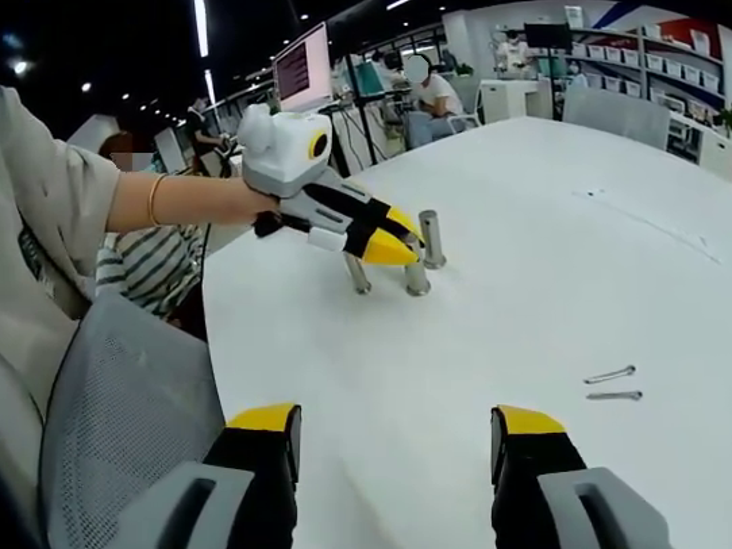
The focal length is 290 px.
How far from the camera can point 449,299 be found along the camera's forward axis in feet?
0.896

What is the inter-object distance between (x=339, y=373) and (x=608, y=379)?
0.758 feet

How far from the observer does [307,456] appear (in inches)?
7.30

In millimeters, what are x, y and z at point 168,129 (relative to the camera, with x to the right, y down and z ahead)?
(-3873, -2829, 3998)

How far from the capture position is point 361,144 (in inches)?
80.17

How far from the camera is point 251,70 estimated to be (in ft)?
13.712

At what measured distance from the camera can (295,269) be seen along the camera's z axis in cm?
39.9

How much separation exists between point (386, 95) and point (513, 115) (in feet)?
6.208

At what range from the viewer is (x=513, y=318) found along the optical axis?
232 mm

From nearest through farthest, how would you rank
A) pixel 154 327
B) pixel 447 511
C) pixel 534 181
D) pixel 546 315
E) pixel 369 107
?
pixel 447 511, pixel 546 315, pixel 154 327, pixel 534 181, pixel 369 107

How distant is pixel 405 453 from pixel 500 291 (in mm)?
178

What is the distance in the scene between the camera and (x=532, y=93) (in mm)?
2603

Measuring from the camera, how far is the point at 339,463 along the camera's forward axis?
0.577 feet

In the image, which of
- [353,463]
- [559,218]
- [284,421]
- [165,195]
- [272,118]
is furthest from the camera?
[559,218]

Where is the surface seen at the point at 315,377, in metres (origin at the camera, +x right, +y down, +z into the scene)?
(-0.047, 0.093, 0.245)

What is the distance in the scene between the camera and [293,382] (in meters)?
0.247

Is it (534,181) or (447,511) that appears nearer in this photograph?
(447,511)

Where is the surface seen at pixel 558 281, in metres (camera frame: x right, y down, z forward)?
(0.197, 0.006, 0.245)

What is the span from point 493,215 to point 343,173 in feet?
2.275

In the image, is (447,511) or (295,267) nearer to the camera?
(447,511)

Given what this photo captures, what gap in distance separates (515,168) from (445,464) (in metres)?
0.530

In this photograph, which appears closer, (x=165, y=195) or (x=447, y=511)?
(x=447, y=511)

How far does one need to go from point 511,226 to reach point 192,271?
982 millimetres
